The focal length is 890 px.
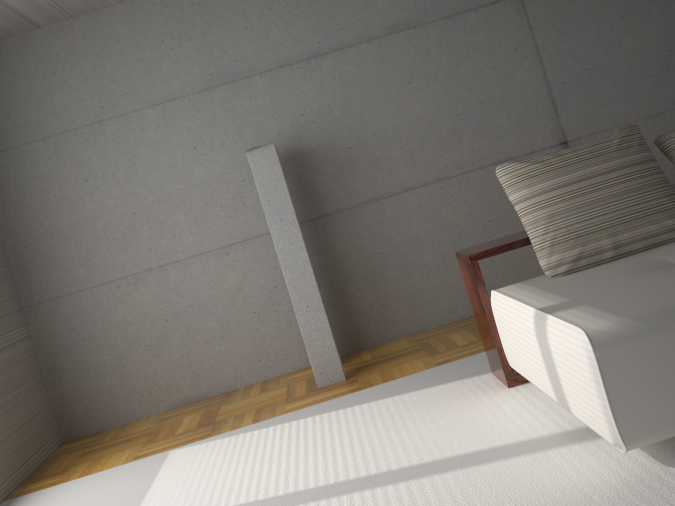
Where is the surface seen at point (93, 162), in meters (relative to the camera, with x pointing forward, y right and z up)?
(6.87, -1.91, 0.71)

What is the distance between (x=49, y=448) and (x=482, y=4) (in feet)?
15.5

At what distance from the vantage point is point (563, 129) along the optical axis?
700cm

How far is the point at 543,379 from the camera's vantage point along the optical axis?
3.85 m

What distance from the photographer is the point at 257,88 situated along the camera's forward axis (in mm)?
6895

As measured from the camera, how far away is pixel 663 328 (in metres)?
3.04

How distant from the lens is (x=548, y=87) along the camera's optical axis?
6.98 meters

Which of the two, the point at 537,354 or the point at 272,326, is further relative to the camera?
the point at 272,326

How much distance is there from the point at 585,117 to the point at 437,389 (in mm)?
3012

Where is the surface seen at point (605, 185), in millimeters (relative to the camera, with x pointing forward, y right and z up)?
(4396, 1320, 334)

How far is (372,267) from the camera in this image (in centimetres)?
700

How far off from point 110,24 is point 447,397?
401 cm

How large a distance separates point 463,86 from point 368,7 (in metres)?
0.97

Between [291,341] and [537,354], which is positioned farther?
[291,341]

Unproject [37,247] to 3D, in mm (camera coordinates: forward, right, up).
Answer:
(6893, -2331, 41)

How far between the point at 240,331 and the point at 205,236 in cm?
79

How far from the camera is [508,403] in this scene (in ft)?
14.4

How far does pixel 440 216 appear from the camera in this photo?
6999mm

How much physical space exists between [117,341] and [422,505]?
161 inches

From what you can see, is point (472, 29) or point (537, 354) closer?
point (537, 354)

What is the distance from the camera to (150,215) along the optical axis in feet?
22.7
